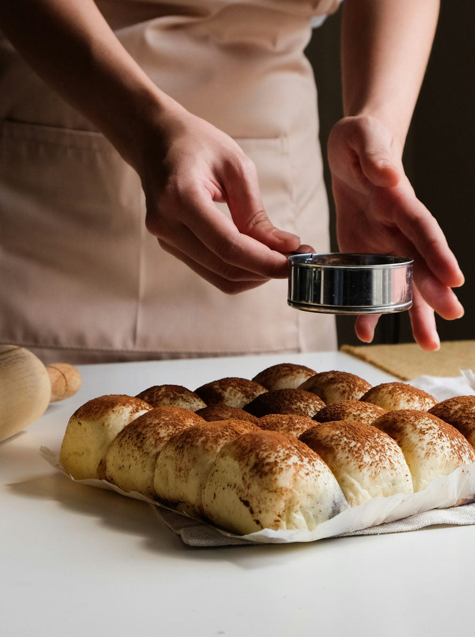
Input: 6 centimetres wide hole, the wooden rolling pin handle pass or not
Output: Yes
Input: Can you estimate how wide the baked bun at (270, 486) actually is? Round it.
Output: The width across the baked bun at (270, 486) works out to 7 centimetres.
Input: Give me the depth of the baked bun at (270, 486). Round it.
Output: Relative to the camera, the baked bun at (270, 486) sits at a depth of 55 centimetres.
